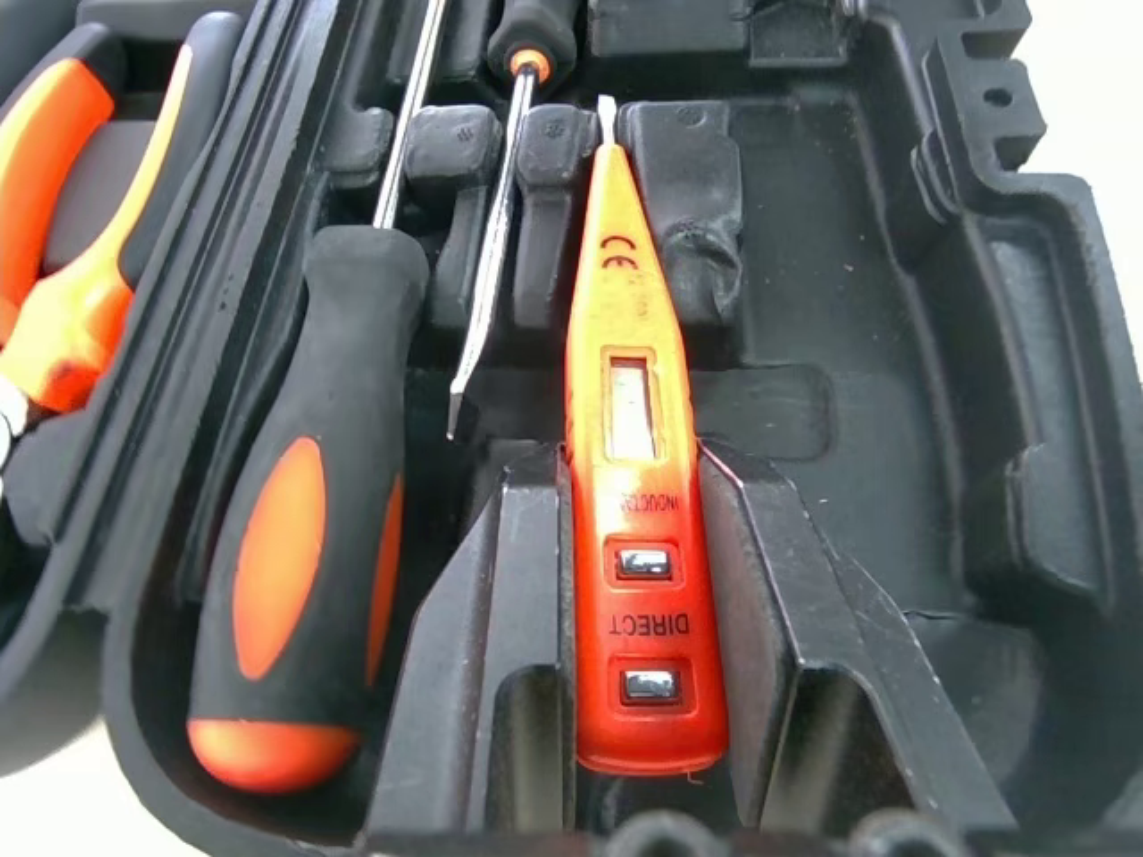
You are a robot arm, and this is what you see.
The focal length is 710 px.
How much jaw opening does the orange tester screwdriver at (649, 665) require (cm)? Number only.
1.6
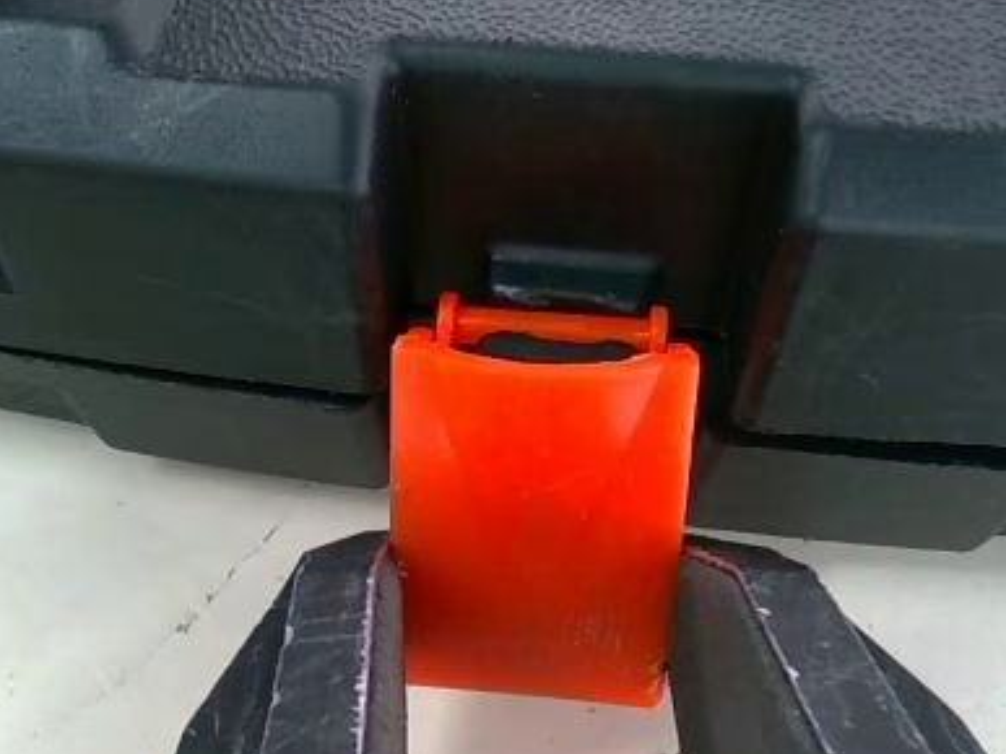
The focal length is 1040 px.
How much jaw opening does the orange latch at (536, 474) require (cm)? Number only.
2.5
